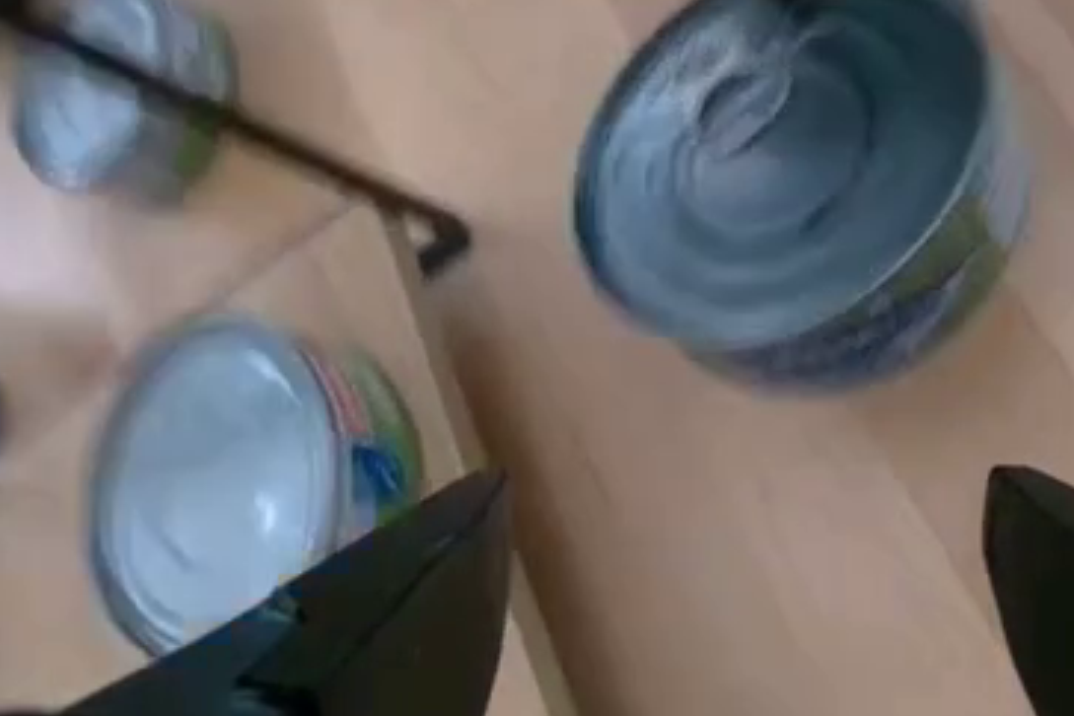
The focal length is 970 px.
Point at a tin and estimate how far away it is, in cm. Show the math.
Location: (803, 158)
Opposite edges: (582, 247), (1000, 118)
Apparent size = √((1000 − 582)² + (247 − 118)²) = 437 px
Physical size ≈ 8.3 cm
Distance from the camera = focal length × physical size / apparent size = 970 × 8.3 / 437 = 18.4 cm
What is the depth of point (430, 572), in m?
0.078
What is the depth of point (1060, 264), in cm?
23.9
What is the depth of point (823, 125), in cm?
18.2
